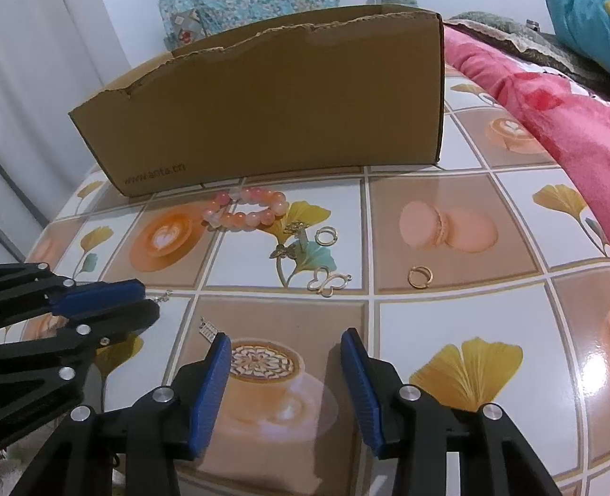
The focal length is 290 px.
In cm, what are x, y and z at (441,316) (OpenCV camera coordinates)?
(6.4, 3.1, 12.3)

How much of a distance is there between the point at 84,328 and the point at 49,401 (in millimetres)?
47

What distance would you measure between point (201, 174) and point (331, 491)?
9.32 inches

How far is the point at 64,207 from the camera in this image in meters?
0.297

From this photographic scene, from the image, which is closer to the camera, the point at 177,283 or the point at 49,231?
the point at 177,283

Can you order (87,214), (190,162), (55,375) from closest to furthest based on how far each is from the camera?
(55,375), (190,162), (87,214)

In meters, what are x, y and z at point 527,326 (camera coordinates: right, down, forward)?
(0.104, 0.033, 0.102)

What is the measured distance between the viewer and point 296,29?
0.135 metres

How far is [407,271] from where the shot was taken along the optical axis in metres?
0.145

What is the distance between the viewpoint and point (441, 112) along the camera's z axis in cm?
16.6

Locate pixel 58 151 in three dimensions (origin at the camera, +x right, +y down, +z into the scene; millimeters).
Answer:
(-1205, -515, 998)

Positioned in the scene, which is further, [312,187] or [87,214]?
[87,214]

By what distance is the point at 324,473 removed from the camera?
0.089m

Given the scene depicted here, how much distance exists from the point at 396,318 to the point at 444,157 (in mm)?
143

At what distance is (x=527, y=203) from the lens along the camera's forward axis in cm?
14.7

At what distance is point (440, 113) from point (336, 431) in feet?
0.639

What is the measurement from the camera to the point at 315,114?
182 millimetres

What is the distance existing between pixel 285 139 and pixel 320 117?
0.031 meters

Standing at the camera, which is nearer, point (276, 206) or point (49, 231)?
point (276, 206)

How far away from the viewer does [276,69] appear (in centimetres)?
15.7

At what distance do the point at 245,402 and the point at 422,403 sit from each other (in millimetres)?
79

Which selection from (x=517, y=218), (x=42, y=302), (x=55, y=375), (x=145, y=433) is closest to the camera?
(x=145, y=433)

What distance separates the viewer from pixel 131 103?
0.567 feet
